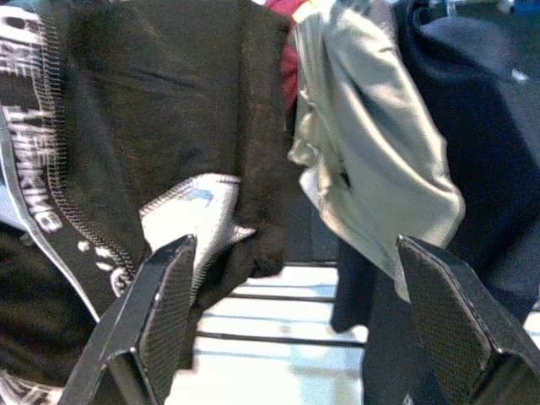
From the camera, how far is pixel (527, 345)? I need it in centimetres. 6.5 cm
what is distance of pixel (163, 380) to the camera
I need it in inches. 3.0 in
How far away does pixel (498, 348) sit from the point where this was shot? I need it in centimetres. 6.5 cm
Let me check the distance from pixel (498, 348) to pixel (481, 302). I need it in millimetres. 11 mm
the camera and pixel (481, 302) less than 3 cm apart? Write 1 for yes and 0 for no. 0
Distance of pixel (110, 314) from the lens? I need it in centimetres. 7.4 cm
